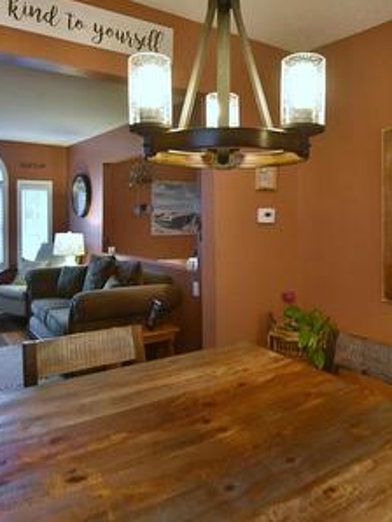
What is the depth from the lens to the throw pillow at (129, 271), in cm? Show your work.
Edge pixels: (114, 273), (141, 273)
Real size parallel to the image plane ≈ 26.4 cm
Apparent size = 141 - 114 = 27 px
Focal length ≈ 430 px
Distance = focal length * real size / apparent size = 430 * 26.4 / 27 = 420.4 cm
